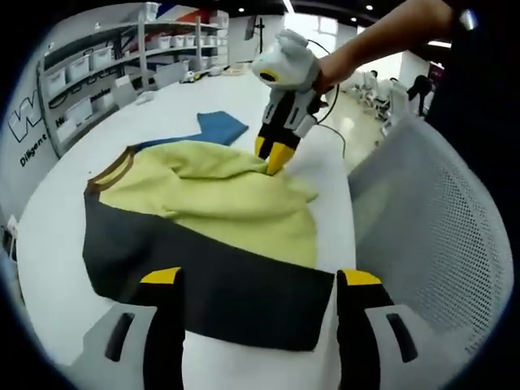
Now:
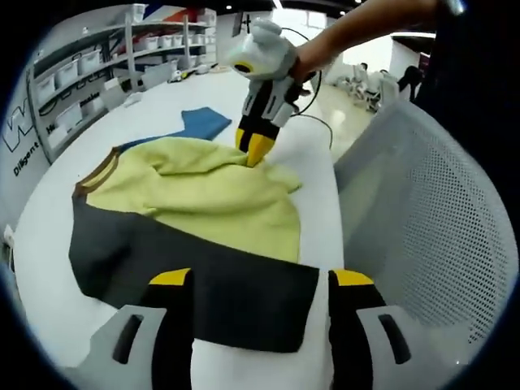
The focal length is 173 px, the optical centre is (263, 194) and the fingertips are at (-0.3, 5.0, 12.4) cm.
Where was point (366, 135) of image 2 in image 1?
[380, 150]
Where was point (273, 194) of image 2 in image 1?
[293, 204]
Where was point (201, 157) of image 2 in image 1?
[221, 162]
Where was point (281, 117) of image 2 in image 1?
[303, 128]
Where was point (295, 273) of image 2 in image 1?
[309, 277]
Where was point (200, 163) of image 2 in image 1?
[220, 169]
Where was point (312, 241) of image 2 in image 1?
[328, 250]
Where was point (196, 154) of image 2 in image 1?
[216, 159]
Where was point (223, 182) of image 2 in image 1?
[245, 189]
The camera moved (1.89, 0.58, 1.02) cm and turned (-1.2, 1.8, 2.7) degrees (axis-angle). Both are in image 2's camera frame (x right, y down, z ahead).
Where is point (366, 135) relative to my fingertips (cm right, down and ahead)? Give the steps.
Match in image 1: (380, 150)
Lens distortion: too large to triangulate
Estimated depth ≈ 21.8 cm
Right of the camera ≈ 15.7 cm
Down from the camera ≈ -9.1 cm
From the fingertips = (right, down, depth) − fingertips = (15.7, -9.1, 21.8) − (-0.3, 5.0, 12.4) = (16.0, -14.1, 9.4) cm
Between the fingers? no
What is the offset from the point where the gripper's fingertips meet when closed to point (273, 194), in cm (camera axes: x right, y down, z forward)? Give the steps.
Match in image 1: (293, 204)
Lens distortion: small
Corrected for the turn = (293, 204) rotated by (1.2, -1.8, -2.7) degrees = (288, 199)
Disparity in x = 288 − 273 = 15 px
Pixels from centre = 288 − 263 = 25 px
Depth = (focal length × move right − pixels from centre × move ahead) ÷ disparity = (173 × 1.89 − 25 × 1.02) ÷ 15 = (326.97 − 25.5) ÷ 15 = 301.47 ÷ 15 = 20.1 cm
Right of the camera = (x − centre x) × depth ÷ focal length = (273 − 263) × 20.1 ÷ 173 = 1.2 cm
Down from the camera = (y − centre y) × depth ÷ focal length = (194 − 194) × 20.1 ÷ 173 = 0.0 cm
From the fingertips = (right, down, depth) − fingertips = (1.2, 0.0, 20.1) − (-0.3, 5.0, 12.4) = (1.5, -5.0, 7.7) cm
Between the fingers? no
